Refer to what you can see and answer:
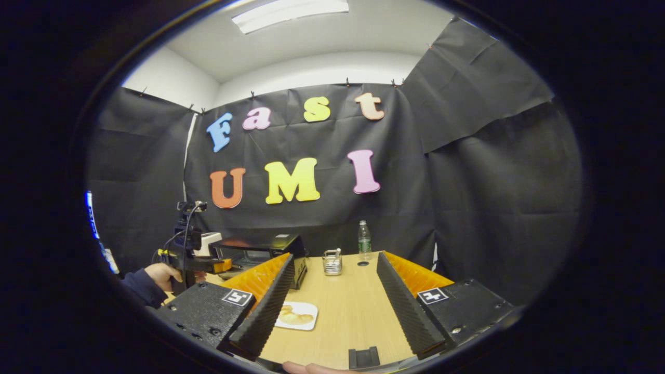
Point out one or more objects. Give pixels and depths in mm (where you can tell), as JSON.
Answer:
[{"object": "oven", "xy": [265, 250], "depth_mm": 486}, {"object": "small metal holder", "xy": [331, 262], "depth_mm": 656}, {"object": "bottle", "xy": [363, 238], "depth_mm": 760}, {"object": "white plate", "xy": [309, 325]}, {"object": "wooden table", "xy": [353, 311], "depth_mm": 356}, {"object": "small black block", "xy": [363, 358]}]

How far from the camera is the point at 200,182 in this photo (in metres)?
1.04

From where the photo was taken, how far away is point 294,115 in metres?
1.14

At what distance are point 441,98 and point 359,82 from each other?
882 mm

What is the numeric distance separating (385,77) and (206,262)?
2.21 m

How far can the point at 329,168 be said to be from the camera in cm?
106.6

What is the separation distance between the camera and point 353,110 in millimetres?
1138

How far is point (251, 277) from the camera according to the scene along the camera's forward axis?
0.317 feet

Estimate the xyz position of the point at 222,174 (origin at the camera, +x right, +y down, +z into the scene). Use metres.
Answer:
(-0.858, -0.137, 1.066)

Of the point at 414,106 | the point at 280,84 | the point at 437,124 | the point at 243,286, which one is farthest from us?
the point at 280,84

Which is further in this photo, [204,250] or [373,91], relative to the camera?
[373,91]

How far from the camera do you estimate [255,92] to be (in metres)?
1.35

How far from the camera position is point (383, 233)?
0.97 metres

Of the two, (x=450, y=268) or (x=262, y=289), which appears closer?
(x=262, y=289)

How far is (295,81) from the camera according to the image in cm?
136.3

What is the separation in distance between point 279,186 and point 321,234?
437mm

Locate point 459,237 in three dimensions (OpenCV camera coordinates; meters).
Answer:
(0.698, 0.299, 0.705)

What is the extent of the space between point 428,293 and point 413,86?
1.48 m
